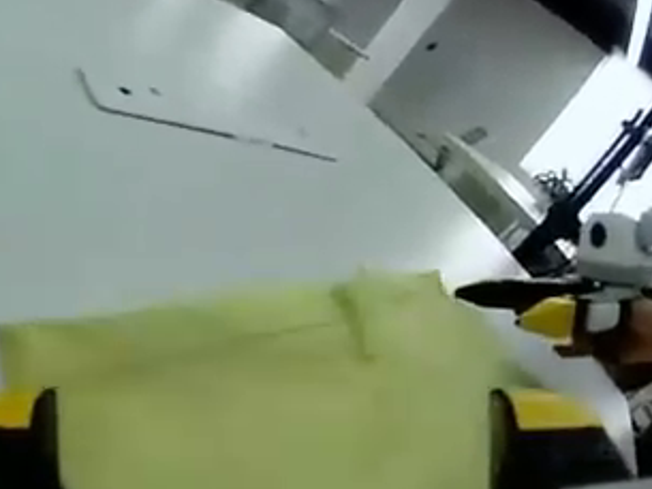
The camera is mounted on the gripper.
Comparing the yellow-green garment at (272, 475) with the thin pale strip at (251, 142), the object at greater depth is the thin pale strip.
Comparing the spot at pixel (276, 287) with the spot at pixel (246, 325), the object at greater depth is the spot at pixel (276, 287).
Comparing the spot at pixel (439, 120) with the spot at pixel (251, 48), the object at greater depth is the spot at pixel (439, 120).
